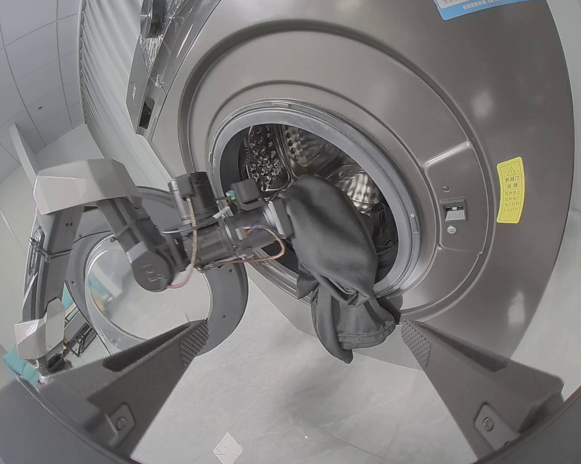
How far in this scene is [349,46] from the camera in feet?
0.349

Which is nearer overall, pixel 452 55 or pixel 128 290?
pixel 452 55

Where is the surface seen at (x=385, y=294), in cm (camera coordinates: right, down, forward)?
(13.4, 9.0, 27.5)

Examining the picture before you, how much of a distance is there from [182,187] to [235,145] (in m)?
0.106

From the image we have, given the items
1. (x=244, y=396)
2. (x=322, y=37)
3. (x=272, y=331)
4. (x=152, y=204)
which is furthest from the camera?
(x=272, y=331)

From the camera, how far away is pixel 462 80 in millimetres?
81

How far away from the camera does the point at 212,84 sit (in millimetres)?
198

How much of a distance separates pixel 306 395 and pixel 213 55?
74.0cm

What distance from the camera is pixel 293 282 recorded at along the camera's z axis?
43.8 cm

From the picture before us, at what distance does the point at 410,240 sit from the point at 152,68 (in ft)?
1.277

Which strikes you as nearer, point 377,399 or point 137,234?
point 137,234

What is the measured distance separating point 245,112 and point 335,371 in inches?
25.30

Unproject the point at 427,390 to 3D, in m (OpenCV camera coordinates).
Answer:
(0.310, 0.375, 0.357)

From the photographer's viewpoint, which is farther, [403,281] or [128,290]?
[128,290]

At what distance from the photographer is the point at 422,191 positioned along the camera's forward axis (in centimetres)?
15.5

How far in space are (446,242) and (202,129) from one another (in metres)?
0.337

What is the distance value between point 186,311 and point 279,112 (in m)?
0.468

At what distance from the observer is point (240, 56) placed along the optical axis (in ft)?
0.506

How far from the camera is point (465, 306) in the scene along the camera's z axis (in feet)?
0.649

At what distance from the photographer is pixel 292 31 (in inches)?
4.54

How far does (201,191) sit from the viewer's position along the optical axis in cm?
23.2

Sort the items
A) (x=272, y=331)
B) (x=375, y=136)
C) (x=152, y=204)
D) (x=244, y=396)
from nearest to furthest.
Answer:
1. (x=375, y=136)
2. (x=152, y=204)
3. (x=244, y=396)
4. (x=272, y=331)

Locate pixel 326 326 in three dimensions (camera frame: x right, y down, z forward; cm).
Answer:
(5.9, 15.8, 32.6)
